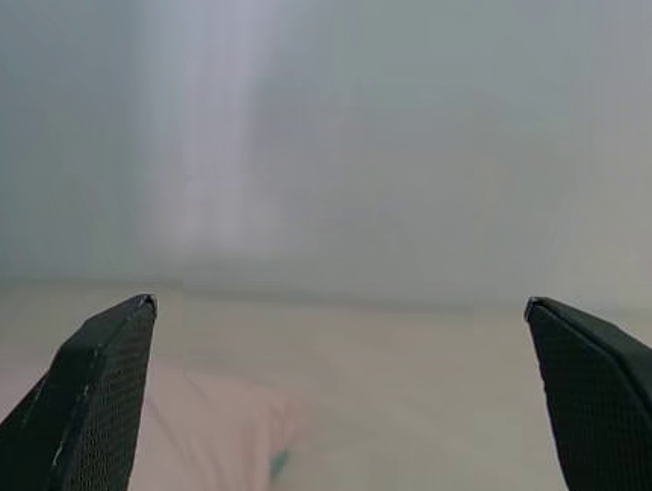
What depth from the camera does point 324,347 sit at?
2.607 ft

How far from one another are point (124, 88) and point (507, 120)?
0.525 meters

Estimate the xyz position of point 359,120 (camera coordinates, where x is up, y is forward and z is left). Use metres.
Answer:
(0.172, 0.853, -0.045)

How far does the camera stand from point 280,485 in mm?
575

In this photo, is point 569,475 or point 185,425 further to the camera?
point 185,425

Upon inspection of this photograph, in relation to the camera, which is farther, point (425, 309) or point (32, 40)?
point (425, 309)

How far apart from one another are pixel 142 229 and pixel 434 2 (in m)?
0.502

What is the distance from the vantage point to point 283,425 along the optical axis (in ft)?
1.877

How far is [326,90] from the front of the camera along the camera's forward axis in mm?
836

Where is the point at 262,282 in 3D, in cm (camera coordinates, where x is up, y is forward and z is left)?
(-5.5, 91.2, 9.5)

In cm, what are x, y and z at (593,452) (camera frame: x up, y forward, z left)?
(-2.9, 9.0, -3.8)

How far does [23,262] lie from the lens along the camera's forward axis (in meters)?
0.855

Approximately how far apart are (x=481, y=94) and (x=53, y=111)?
580 mm

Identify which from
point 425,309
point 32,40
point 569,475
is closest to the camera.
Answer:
point 569,475

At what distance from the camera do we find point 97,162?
2.711 ft

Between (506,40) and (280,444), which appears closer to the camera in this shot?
(280,444)

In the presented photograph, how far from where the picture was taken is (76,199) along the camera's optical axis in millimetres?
837

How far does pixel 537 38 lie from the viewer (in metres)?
0.843

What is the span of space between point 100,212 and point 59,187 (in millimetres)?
65

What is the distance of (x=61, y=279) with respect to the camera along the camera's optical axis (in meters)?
0.871

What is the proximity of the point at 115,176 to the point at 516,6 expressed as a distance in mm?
584

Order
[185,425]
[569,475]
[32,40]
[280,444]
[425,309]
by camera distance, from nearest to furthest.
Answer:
[569,475]
[185,425]
[280,444]
[32,40]
[425,309]

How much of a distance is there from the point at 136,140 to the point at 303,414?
0.430 meters
